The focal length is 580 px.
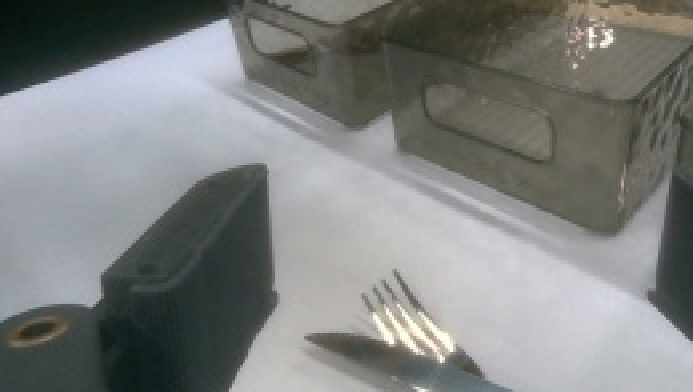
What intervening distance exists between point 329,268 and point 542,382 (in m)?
0.12

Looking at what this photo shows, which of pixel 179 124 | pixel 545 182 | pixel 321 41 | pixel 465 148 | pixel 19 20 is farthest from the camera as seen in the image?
pixel 19 20

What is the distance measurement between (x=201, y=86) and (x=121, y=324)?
1.471ft

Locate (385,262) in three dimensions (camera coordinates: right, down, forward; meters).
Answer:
(0.020, 0.033, 0.290)

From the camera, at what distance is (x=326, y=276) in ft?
0.95

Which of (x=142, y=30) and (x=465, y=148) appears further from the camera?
(x=142, y=30)

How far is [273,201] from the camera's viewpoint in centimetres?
34.8

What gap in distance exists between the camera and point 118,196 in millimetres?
379

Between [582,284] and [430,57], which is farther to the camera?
[430,57]

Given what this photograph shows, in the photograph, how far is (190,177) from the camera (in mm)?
383

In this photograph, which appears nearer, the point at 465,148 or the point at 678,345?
the point at 678,345

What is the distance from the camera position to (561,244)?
27.8 centimetres

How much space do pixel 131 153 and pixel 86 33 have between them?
2.329 feet

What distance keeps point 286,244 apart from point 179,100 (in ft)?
0.71

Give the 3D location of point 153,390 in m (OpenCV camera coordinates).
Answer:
(-0.022, 0.022, 0.070)

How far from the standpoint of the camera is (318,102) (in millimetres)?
412

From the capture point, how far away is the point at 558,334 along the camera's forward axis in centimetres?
23.7

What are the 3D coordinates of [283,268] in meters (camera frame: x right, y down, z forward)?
(-0.030, 0.036, 0.299)

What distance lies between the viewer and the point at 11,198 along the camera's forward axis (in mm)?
395

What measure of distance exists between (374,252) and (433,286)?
39 mm

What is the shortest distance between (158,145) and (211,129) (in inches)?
1.49

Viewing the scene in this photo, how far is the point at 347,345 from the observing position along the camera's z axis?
243 millimetres

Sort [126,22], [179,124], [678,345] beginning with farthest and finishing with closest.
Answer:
[126,22] → [179,124] → [678,345]
